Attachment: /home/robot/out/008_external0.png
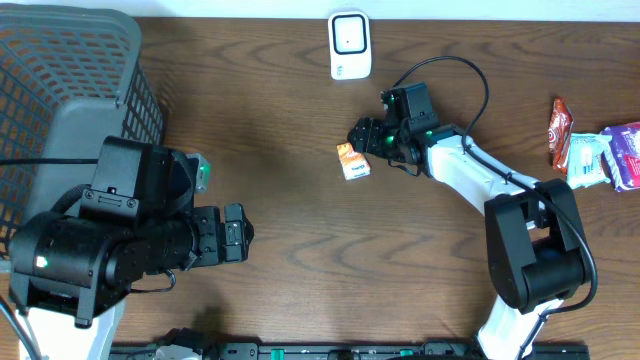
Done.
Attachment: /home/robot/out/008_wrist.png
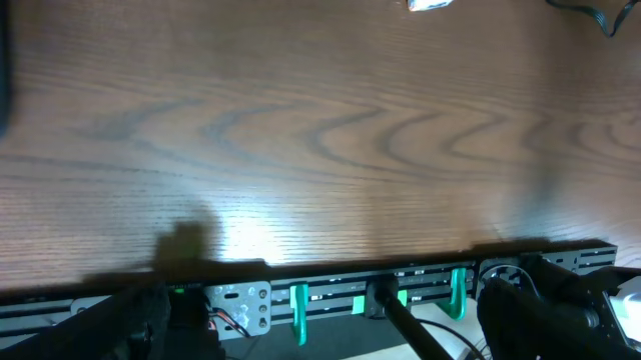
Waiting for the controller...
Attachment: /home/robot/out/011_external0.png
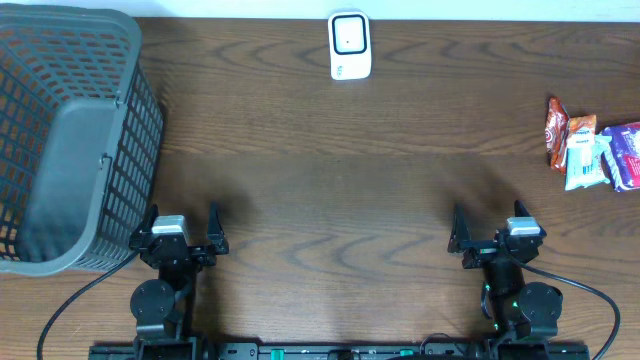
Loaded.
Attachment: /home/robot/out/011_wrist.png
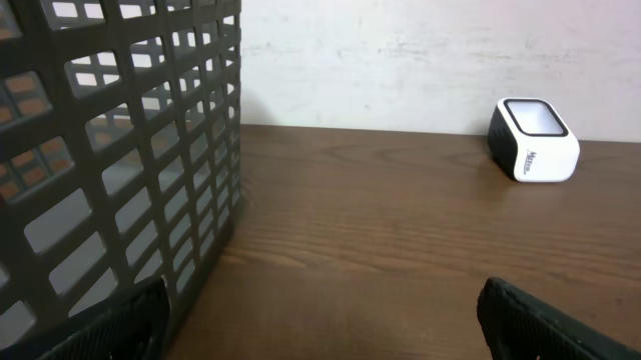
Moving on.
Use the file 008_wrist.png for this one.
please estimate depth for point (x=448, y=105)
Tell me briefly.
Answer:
Close to 43.3 cm.
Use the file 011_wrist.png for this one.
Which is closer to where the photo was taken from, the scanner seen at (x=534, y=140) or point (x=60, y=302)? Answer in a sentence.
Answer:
Point (x=60, y=302) is closest.
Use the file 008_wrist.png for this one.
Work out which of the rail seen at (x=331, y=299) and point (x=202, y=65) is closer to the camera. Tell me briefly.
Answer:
Point (x=202, y=65), I think.
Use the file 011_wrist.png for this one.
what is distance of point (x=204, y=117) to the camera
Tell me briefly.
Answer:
Roughly 23.1 cm.
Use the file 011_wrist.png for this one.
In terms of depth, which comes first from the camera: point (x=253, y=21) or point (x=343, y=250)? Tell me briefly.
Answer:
Looks like point (x=343, y=250).
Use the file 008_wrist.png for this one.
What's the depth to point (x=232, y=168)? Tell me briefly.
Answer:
About 36.9 cm.
